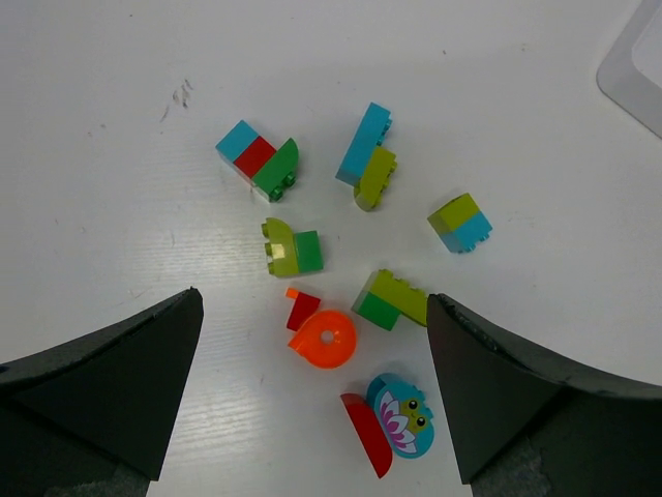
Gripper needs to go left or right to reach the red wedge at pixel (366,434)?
Right
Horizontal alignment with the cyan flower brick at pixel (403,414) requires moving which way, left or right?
Right
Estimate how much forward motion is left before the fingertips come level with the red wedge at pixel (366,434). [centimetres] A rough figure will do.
1 cm
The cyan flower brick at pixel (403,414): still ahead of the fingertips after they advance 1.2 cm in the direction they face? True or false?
True
